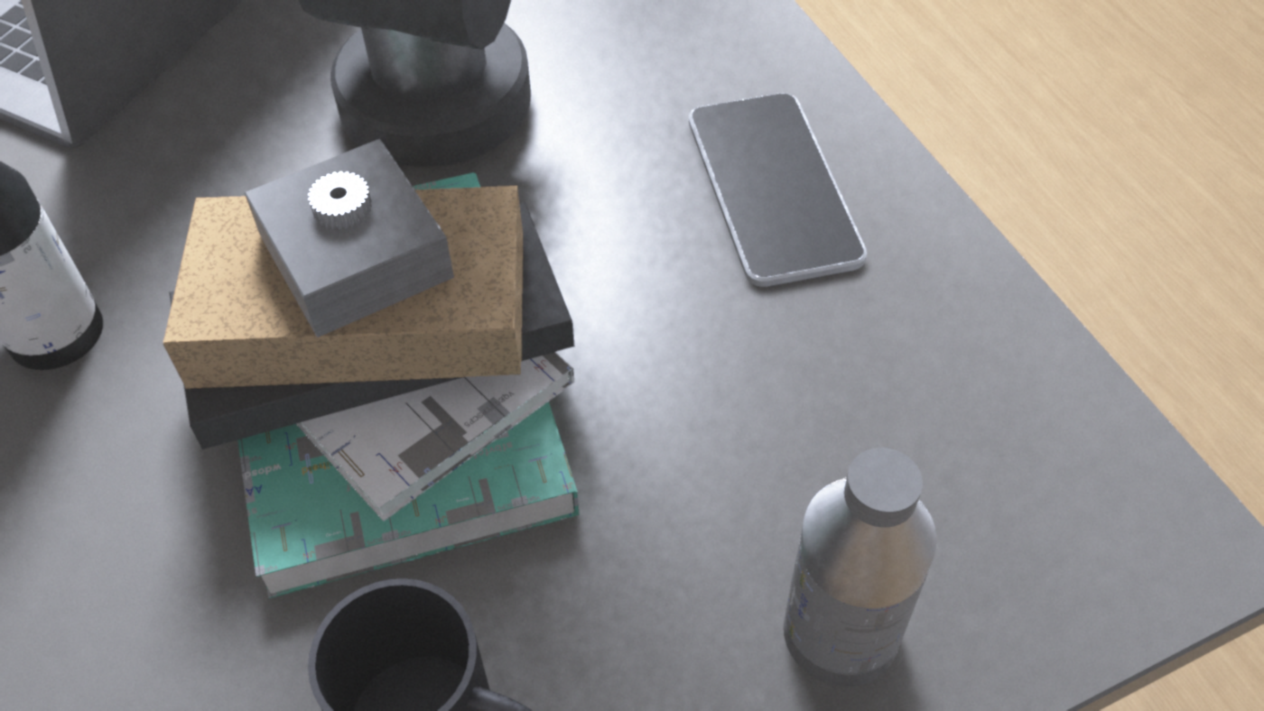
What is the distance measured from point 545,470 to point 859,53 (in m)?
1.754

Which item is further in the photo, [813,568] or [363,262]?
[363,262]

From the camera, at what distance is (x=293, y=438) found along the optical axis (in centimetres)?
66.6

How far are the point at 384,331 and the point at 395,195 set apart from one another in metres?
0.069

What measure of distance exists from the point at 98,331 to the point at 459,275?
9.91 inches

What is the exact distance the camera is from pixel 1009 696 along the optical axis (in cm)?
60.4

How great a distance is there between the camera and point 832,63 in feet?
2.879

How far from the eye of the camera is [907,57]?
87.83 inches

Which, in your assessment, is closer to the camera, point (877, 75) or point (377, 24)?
point (377, 24)

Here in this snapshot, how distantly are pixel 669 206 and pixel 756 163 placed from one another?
0.064m

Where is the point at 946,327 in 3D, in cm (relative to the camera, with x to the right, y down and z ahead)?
(18.5, -1.6, 73.7)

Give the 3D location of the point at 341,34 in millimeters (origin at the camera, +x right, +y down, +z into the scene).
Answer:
(-209, -231, 902)

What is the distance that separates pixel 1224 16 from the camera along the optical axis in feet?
7.503

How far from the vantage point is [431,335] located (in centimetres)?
61.2

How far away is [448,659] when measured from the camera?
612 millimetres

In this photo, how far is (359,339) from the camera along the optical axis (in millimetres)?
613

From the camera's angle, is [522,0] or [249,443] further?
[522,0]
